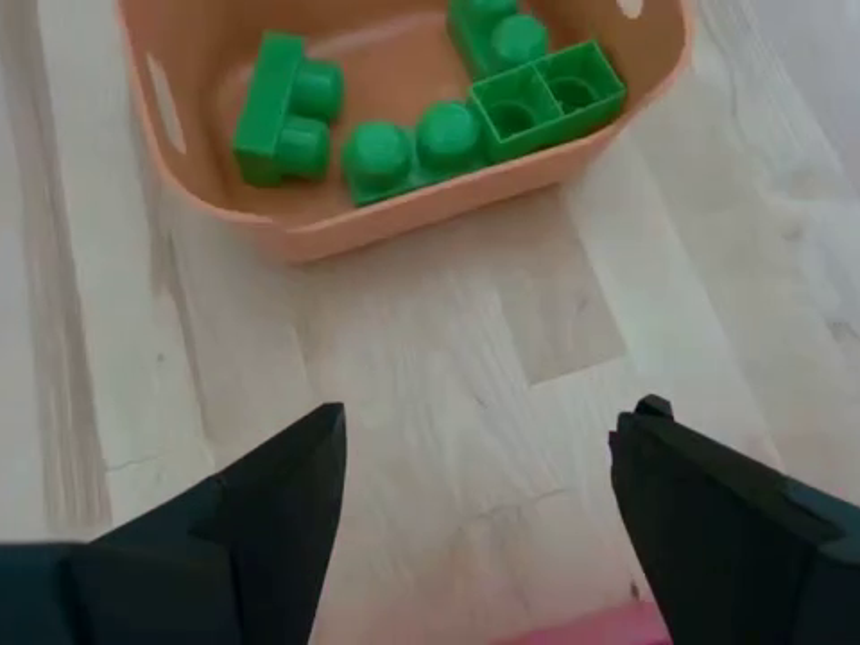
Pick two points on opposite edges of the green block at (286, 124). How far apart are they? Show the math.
True size ≈ 6.5 cm
Edge pixels: (272, 185), (304, 49)
Size in the image = √((304 − 272)² + (185 − 49)²) = 140 px
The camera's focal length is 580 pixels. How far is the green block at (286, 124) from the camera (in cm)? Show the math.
Distance = focal length × true size / size in the image = 580 × 6.5 / 140 = 26.9 cm
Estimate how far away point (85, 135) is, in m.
0.29
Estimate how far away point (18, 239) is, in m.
0.28
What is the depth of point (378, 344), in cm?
26.1
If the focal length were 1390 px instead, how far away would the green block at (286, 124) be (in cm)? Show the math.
Distance = focal length × true size / size in the image = 1390 × 6.5 / 140 = 64.5 cm
